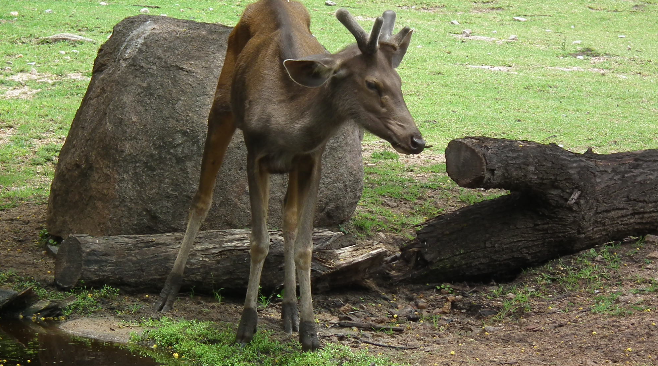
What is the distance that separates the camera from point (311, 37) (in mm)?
13619

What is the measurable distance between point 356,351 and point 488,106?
17.0 m

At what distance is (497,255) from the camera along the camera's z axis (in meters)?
14.7

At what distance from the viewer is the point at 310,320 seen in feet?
38.7

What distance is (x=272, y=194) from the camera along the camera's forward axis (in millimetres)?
15961

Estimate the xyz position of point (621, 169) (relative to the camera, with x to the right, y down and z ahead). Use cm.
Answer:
(254, -11, 1537)

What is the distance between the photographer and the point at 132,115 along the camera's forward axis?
15.3 meters

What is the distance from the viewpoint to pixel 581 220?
14774mm

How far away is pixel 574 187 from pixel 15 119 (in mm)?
10084

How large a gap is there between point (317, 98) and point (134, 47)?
15.8ft

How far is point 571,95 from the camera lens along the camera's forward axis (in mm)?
30882

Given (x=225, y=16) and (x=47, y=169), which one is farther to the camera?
(x=225, y=16)

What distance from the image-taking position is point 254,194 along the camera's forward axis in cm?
1226

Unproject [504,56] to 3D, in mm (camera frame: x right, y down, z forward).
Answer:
(3526, -2538, 35550)

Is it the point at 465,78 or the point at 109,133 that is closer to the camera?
the point at 109,133

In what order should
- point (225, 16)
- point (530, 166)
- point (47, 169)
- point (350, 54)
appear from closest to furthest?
point (350, 54)
point (530, 166)
point (47, 169)
point (225, 16)

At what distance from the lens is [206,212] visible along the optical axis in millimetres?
13828

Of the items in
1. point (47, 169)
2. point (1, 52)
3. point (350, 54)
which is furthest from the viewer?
point (1, 52)

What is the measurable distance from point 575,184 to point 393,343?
10.5ft

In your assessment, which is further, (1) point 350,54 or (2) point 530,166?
(2) point 530,166

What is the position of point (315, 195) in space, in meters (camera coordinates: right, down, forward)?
(-0.09, 0.09, 12.38)

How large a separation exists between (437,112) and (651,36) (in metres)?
14.7

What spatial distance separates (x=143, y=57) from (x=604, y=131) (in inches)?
455
